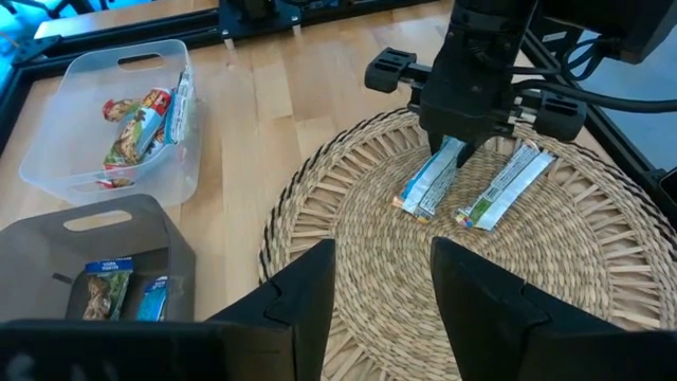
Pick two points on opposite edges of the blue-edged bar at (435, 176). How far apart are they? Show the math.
True span ≈ 3.3 cm
Endpoints: (422, 167), (449, 187)
Span in pixels = √((449 - 422)² + (187 - 167)²) = 34 px
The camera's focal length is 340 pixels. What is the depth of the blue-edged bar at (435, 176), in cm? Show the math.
Distance = focal length × true span / span in pixels = 340 × 3.3 / 34 = 33.0 cm
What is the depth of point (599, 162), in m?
0.353
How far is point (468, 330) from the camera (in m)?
0.078
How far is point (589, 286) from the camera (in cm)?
29.2
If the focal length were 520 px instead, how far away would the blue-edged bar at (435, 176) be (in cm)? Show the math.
Distance = focal length × true span / span in pixels = 520 × 3.3 / 34 = 50.5 cm
